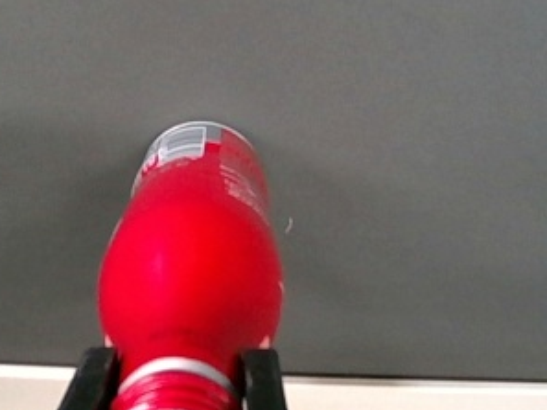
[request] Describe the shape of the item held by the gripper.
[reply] It is rounded, with a bulging body that tapers to a narrow neck at one end.
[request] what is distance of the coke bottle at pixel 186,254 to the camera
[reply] 17.4 cm
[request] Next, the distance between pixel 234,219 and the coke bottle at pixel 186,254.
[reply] 2.2 cm
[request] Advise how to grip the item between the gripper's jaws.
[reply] Hold it firmly by the narrow neck without squeezing hard enough to crush it.
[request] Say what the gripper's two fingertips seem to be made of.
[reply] They seem to be made of black plastic or rubber.
